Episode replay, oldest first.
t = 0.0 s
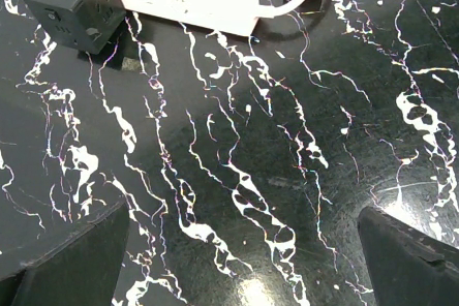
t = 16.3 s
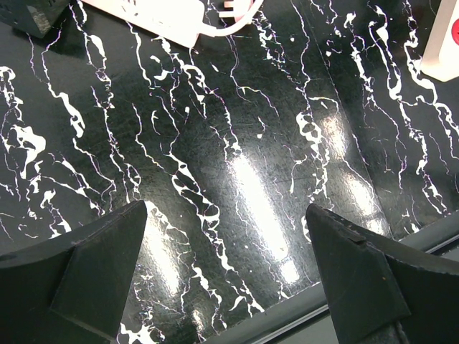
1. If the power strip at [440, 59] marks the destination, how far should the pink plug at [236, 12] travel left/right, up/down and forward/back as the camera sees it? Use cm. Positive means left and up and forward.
(-24.8, -3.6, 3.4)
